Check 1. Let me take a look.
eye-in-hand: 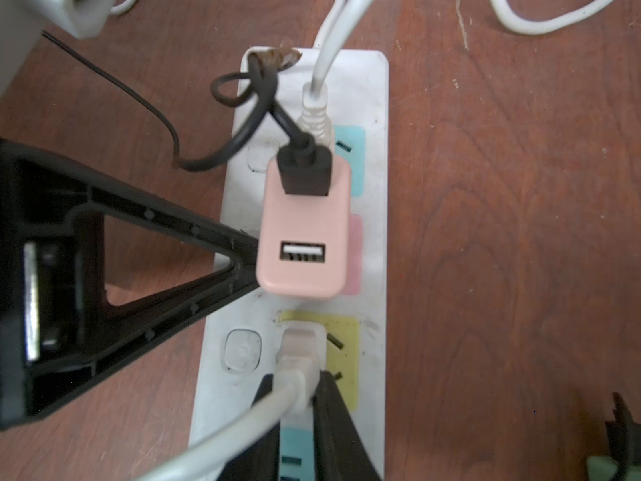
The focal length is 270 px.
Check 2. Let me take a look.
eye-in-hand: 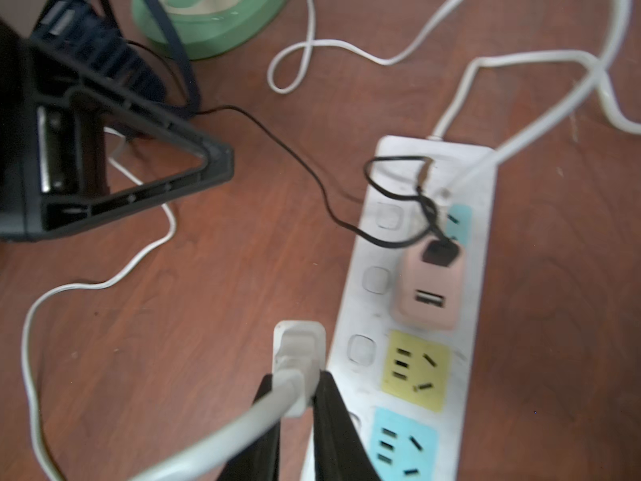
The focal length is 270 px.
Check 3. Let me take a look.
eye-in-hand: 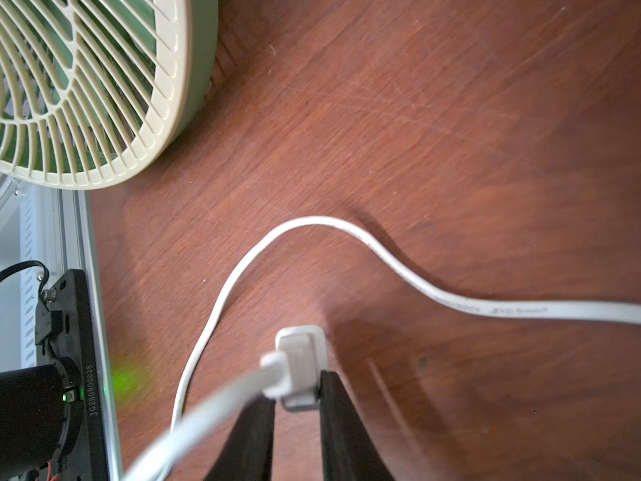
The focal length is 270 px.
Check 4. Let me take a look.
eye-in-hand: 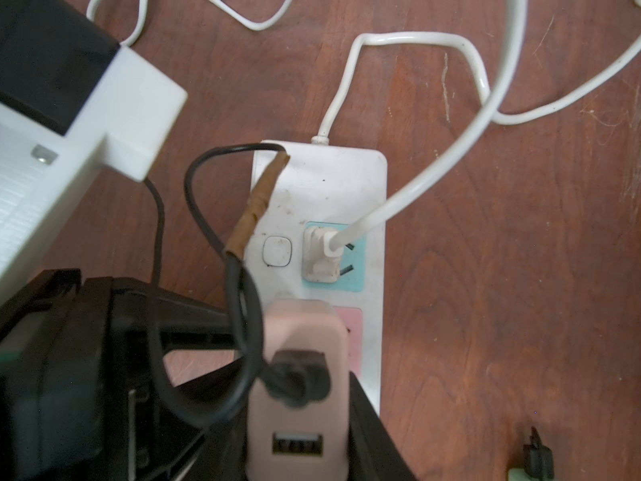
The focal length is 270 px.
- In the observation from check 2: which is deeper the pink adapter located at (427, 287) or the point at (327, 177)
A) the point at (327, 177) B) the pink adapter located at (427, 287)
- A
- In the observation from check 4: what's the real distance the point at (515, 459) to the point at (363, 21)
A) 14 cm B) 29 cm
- B
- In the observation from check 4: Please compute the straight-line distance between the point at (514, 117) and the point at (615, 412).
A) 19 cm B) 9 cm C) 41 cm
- A
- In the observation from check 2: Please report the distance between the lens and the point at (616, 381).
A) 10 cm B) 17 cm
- B
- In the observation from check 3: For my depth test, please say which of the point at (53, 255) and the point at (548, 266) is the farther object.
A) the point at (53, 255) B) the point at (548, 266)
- A
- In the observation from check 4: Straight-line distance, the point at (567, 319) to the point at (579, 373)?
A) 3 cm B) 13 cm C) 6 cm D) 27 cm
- A
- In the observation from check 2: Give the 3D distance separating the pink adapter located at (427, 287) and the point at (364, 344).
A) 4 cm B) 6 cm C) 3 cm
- B
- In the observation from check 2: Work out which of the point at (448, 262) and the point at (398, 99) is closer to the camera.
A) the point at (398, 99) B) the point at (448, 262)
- B
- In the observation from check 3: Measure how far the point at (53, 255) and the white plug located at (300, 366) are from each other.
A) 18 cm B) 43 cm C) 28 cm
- C
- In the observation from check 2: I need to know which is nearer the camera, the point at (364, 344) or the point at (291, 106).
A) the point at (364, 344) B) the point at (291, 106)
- A
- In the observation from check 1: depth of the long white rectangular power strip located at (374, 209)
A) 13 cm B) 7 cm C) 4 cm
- A
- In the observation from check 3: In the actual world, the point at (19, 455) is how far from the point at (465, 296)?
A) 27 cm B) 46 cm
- A
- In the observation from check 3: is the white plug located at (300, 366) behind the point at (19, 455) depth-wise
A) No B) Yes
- A
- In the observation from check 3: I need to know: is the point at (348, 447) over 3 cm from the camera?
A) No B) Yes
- B
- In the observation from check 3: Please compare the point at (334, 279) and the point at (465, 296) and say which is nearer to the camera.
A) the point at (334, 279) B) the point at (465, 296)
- B
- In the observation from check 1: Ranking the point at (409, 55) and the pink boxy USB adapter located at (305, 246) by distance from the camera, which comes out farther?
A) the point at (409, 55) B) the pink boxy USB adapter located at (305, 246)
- A
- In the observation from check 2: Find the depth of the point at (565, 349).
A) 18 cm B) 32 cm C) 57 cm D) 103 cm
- A
